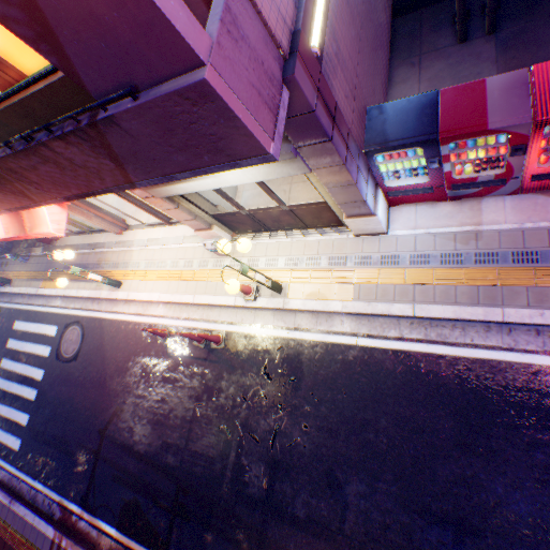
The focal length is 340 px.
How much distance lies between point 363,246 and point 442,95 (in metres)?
3.10

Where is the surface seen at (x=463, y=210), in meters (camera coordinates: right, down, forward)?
(3.60, -1.25, 6.62)

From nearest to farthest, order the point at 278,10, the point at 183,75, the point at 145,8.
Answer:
the point at 145,8 → the point at 183,75 → the point at 278,10

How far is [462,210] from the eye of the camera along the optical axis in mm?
6635

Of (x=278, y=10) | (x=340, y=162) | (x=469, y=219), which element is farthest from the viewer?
(x=469, y=219)

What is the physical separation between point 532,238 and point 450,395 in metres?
3.02

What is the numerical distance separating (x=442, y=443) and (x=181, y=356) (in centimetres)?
620

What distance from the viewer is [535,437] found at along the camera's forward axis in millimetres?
5444

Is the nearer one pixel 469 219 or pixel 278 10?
pixel 278 10

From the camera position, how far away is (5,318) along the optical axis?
14.3 meters

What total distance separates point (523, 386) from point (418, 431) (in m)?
1.81

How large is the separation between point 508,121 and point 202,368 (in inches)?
309

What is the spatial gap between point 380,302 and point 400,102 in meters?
3.63

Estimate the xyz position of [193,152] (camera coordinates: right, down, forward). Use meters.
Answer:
(-0.89, -1.33, 3.63)

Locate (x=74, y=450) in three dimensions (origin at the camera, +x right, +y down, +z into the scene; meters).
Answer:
(-5.85, 5.09, 10.07)

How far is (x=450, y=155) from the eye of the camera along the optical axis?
5610mm

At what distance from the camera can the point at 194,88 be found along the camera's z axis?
2.71 meters

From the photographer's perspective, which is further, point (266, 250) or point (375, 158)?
point (266, 250)

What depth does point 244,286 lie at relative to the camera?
8.03 meters

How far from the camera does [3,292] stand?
48.9 feet

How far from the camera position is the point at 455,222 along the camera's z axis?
21.8ft

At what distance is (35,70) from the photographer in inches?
212

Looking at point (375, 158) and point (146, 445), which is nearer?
point (375, 158)
